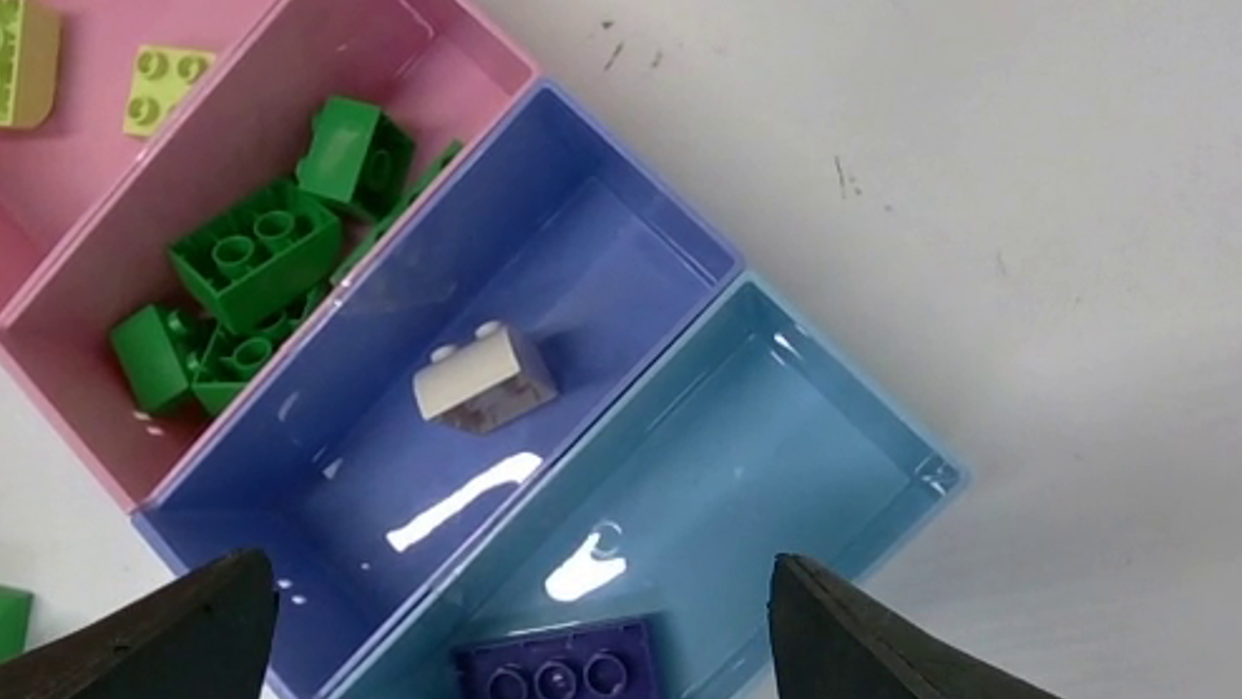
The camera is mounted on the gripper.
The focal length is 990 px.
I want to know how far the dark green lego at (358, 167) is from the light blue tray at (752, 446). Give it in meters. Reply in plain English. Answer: Measured in 3D, the distance from the dark green lego at (358, 167) to the light blue tray at (752, 446) is 0.150m.
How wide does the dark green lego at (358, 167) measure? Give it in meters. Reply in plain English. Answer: The estimated width of the dark green lego at (358, 167) is 0.032m.
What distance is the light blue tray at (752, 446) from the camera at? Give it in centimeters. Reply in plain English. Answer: In this image, the depth of the light blue tray at (752, 446) is roughly 30.7cm.
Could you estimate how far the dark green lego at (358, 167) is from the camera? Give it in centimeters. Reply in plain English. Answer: In this image, the depth of the dark green lego at (358, 167) is roughly 30.6cm.
